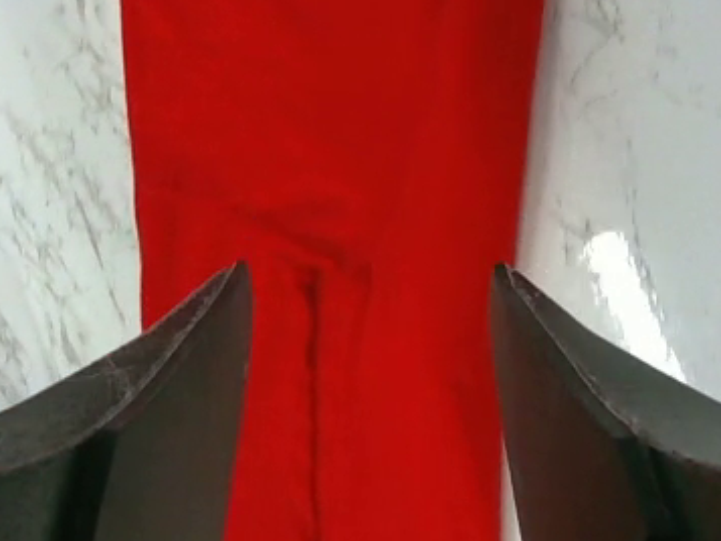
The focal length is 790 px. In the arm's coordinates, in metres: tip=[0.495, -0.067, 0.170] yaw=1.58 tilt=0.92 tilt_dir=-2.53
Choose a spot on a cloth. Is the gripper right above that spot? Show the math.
Cloth: at (340, 93)
Going straight down, the gripper lands at: (639, 182)
Offset right in the picture: about -0.127 m
Offset up in the picture: about 0.028 m
Picture right, in the arm's axes = (cos(yaw), sin(yaw)) = (cos(1.58), sin(1.58)) = (-0.009, 1.000)
Picture up, in the arm's axes = (-sin(yaw), cos(yaw)) = (-1.000, -0.009)
Move = offset right * picture right + offset up * picture up = -0.127 * (-0.009, 1.000) + 0.028 * (-1.000, -0.009) = (-0.027, -0.127) m
Goal = tip + move = (0.495, -0.067) + (-0.027, -0.127) = (0.468, -0.194) m
Length of the move = sqrt((-0.027)^2 + (-0.127)^2) = 0.130 m
Lined up (within 0.02 m)? 0.130 >= 0.02, so no
